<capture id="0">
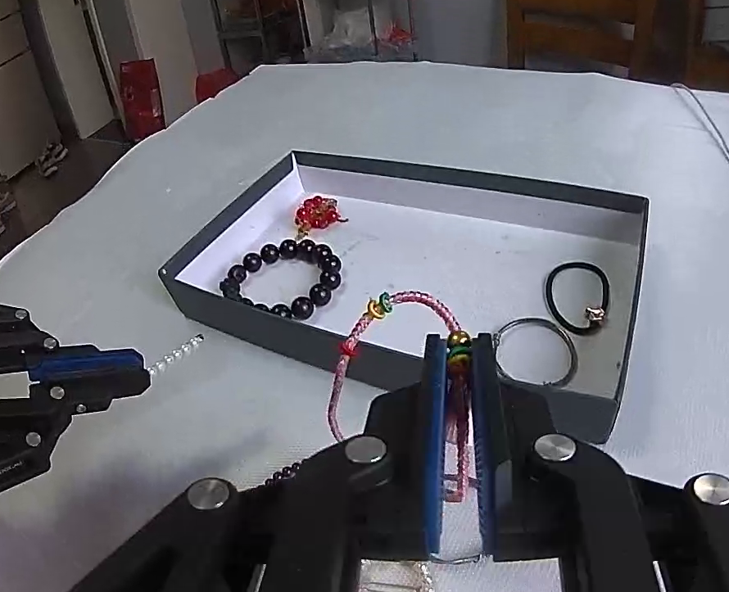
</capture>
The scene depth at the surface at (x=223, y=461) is 26.3 cm.
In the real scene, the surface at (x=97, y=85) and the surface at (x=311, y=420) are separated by 356.6 cm, point to point.
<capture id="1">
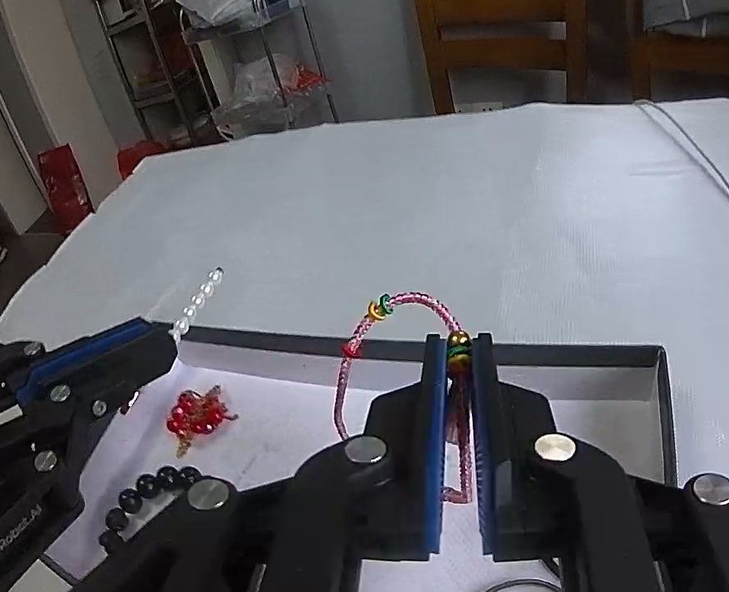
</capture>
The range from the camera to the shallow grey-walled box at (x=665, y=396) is 17.5 cm.
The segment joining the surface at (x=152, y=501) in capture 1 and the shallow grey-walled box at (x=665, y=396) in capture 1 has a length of 26.4 cm.
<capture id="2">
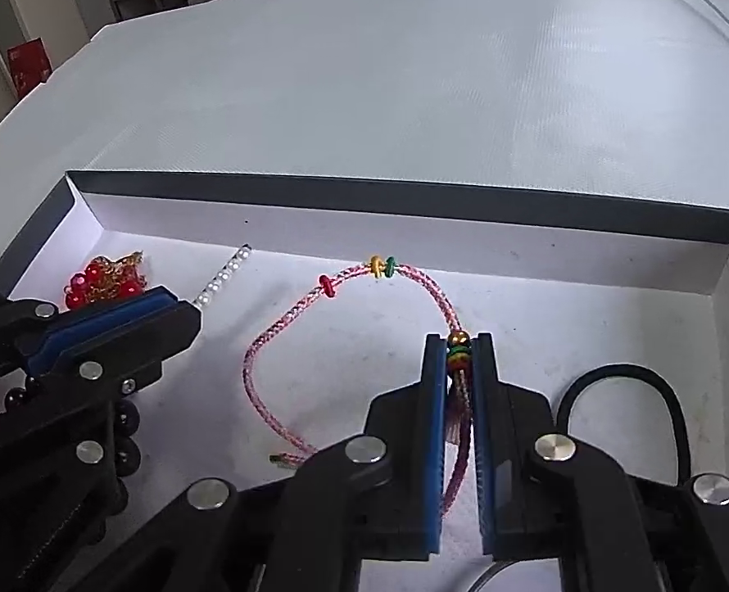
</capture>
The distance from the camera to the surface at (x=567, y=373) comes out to 14.8 cm.
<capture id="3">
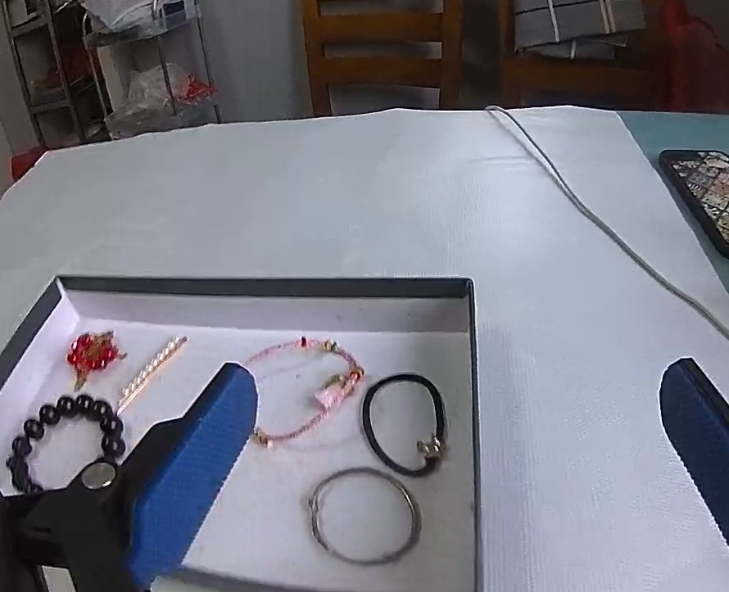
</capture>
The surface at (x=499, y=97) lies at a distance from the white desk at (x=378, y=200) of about 84.4 cm.
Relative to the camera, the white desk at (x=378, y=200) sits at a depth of 41.3 cm.
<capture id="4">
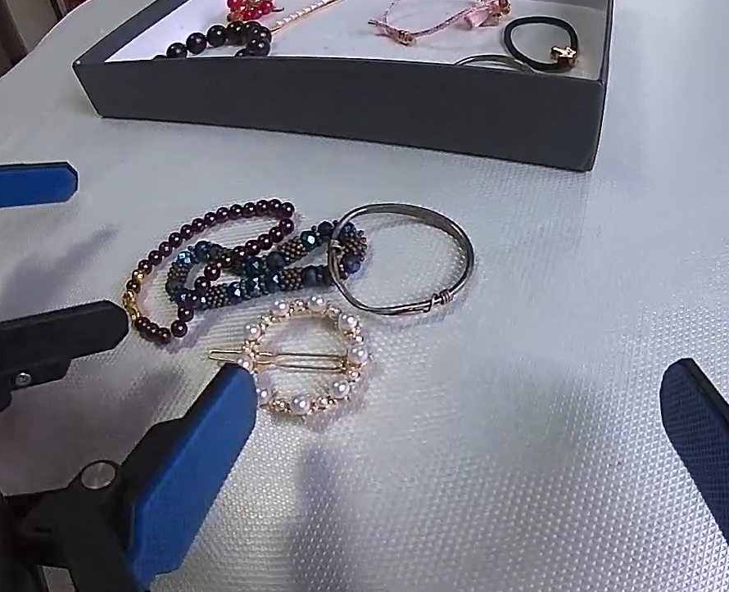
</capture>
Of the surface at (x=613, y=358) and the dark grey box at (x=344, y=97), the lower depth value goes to the surface at (x=613, y=358).
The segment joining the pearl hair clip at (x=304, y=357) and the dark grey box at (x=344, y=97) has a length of 10.5 cm.
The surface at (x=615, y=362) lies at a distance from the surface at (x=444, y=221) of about 7.5 cm.
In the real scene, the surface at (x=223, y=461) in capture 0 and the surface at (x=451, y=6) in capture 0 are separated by 136.3 cm, point to point.
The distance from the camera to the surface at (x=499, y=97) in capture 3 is 109.7 cm.
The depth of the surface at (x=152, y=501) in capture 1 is 25.2 cm.
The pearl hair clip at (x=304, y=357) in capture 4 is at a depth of 15.2 cm.
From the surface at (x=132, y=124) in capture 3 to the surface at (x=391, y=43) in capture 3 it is 68.8 cm.
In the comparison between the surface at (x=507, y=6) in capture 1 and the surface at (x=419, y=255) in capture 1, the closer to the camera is the surface at (x=419, y=255) in capture 1.
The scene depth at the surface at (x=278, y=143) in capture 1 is 56.1 cm.
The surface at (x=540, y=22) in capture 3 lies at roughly 90.4 cm from the camera.
